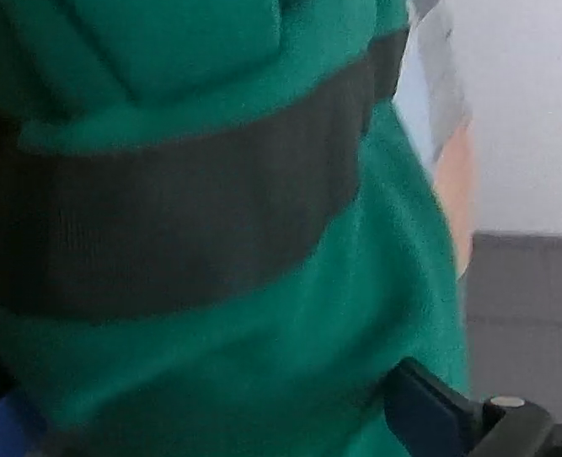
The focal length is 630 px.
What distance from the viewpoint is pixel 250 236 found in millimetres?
106

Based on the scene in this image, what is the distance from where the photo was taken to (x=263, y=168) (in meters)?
0.10

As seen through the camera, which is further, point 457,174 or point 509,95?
point 509,95

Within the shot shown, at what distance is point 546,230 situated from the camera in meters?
2.10

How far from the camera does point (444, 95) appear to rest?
745 millimetres

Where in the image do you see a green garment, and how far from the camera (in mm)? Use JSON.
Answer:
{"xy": [140, 45], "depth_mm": 93}

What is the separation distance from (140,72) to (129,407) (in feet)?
0.20

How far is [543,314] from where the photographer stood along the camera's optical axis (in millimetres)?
1852

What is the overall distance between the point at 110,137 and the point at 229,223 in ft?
0.08

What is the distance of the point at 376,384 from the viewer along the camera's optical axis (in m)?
0.13

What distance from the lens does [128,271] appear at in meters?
0.10

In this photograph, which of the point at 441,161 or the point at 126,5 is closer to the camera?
the point at 126,5

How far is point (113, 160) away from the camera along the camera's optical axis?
9.1cm

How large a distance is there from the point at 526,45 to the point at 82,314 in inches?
73.21

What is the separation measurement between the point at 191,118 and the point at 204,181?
10mm

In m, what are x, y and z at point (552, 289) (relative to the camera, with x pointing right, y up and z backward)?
(0.887, -0.197, -1.922)

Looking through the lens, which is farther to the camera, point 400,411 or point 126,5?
point 400,411

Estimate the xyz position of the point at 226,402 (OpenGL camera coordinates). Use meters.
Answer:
(-0.010, -0.033, -0.118)
